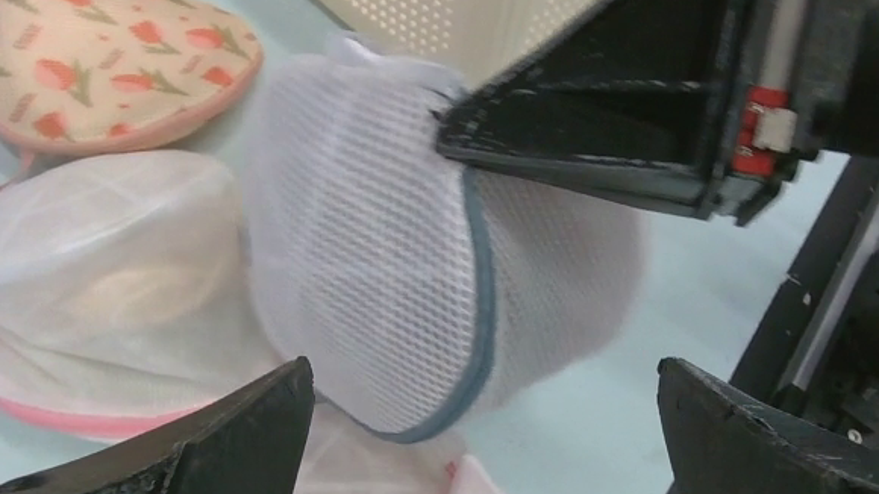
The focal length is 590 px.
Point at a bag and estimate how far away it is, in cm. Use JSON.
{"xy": [435, 285], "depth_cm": 18.3}
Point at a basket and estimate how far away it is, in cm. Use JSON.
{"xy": [459, 2], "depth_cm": 39.8}
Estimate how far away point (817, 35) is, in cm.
12.9
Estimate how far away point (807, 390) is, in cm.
42.6
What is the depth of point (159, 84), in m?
0.390
